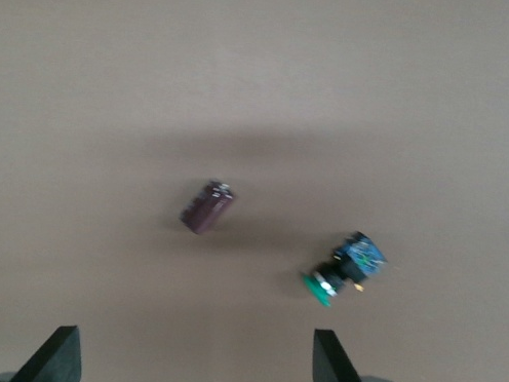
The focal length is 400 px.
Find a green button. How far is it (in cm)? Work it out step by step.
Position in the image: (345, 270)
Opposite edges: (314, 296), (376, 245)
Apparent span = √((376 - 314)² + (296 - 245)²) = 80 px
Real span ≈ 7.9 cm
Depth = focal length × real span / apparent span = 400 × 7.9 / 80 = 39.5 cm
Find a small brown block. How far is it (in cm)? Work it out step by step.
Position in the image: (206, 206)
Opposite edges: (188, 228), (227, 184)
Apparent span = √((227 - 188)² + (228 - 184)²) = 59 px
Real span ≈ 5.7 cm
Depth = focal length × real span / apparent span = 400 × 5.7 / 59 = 38.6 cm
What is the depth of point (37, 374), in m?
0.117
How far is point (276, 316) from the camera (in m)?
0.431
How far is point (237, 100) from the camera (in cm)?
38.6
